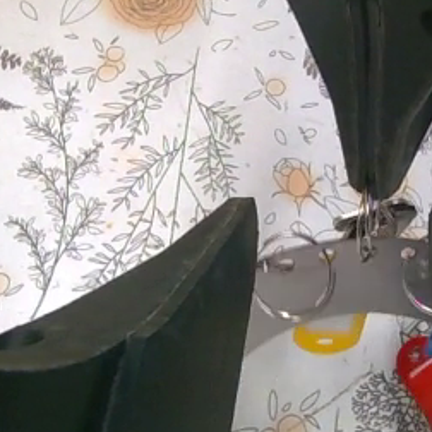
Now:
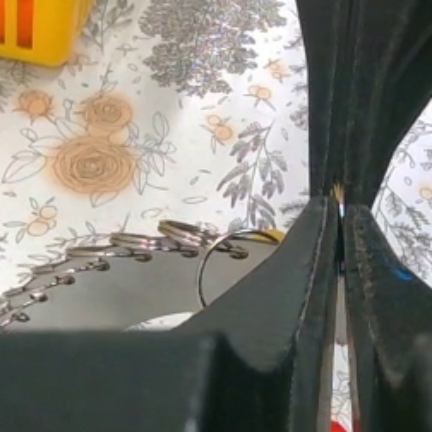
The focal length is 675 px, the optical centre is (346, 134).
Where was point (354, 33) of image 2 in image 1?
moved
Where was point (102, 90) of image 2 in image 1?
out of view
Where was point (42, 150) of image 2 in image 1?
out of view
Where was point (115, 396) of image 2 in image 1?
on the gripper
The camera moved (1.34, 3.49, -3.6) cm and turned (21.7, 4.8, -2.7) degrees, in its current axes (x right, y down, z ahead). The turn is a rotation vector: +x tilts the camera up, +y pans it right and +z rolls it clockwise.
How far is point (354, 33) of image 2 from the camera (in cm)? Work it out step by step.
Same point in image 1: it moved, so can't triangulate
Estimated depth: about 15.1 cm
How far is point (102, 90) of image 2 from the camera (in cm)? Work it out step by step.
Same point in image 1: out of view, so can't triangulate
Estimated depth: about 40.1 cm
